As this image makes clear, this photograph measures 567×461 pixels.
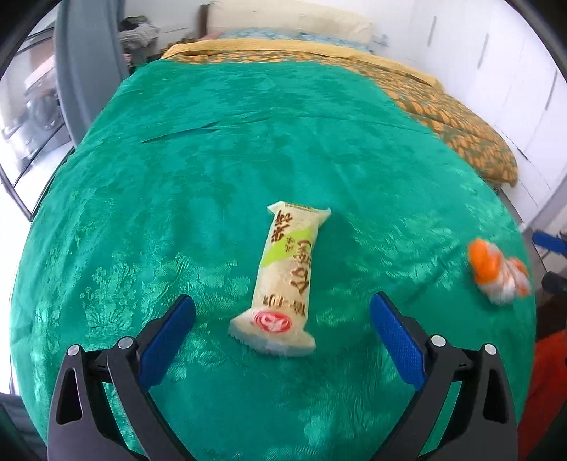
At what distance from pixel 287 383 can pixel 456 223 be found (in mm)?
218

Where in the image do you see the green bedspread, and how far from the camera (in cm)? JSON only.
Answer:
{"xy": [247, 148], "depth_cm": 20.3}

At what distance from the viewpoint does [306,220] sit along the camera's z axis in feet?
0.424

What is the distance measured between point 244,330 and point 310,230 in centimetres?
6.6

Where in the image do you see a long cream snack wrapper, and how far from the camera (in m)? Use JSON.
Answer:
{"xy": [285, 280], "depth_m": 0.101}

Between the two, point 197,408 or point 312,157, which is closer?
point 197,408

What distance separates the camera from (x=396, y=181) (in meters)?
0.200

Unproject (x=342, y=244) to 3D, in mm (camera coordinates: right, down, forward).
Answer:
(41, 4, 146)

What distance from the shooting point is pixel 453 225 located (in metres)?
0.174

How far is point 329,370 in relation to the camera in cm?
9.7

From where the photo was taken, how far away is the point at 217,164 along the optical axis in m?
0.185

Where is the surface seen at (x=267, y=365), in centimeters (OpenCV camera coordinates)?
(-0.8, 6.5, 9.8)

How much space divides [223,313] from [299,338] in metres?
0.045

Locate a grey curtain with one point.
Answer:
(89, 63)

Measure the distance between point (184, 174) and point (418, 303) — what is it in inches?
8.36

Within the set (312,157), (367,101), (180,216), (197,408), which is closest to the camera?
(197,408)

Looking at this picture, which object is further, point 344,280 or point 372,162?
point 372,162

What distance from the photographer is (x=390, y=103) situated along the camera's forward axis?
1.308 feet

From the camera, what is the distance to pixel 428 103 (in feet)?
1.641

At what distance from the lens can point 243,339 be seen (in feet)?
0.323
